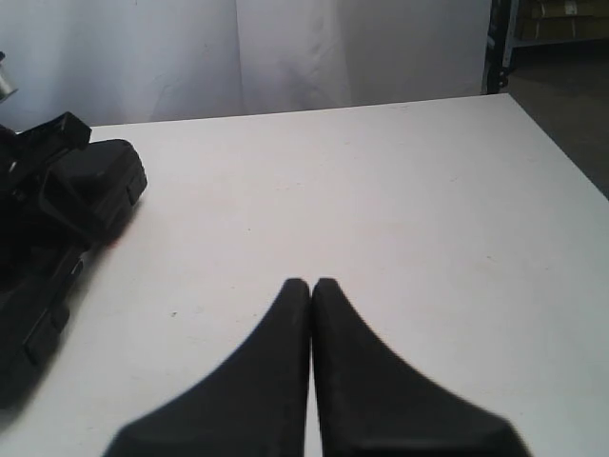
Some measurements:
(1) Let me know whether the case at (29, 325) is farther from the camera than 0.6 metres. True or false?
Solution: false
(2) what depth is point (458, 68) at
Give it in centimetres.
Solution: 79.9 centimetres
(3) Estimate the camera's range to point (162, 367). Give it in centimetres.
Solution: 32.8 centimetres
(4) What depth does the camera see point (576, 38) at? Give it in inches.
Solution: 95.2 inches
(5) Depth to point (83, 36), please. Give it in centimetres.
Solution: 75.2 centimetres
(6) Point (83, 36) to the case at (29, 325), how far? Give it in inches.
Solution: 23.6 inches
